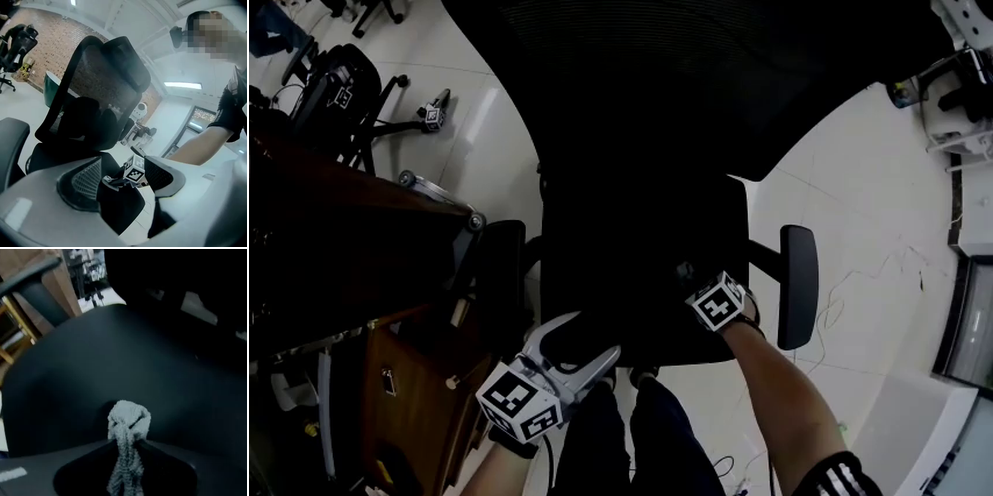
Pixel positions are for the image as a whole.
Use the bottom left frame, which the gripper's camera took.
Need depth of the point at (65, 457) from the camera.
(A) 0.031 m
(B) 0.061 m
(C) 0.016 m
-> (B)
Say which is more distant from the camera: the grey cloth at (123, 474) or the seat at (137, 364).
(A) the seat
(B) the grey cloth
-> (A)
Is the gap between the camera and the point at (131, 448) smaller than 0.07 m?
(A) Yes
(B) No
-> (B)
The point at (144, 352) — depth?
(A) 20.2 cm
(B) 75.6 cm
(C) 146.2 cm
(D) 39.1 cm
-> (A)
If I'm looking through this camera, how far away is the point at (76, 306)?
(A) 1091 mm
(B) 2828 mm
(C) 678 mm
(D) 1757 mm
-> (C)
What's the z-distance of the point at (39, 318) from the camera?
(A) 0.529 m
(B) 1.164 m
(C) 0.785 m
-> (A)
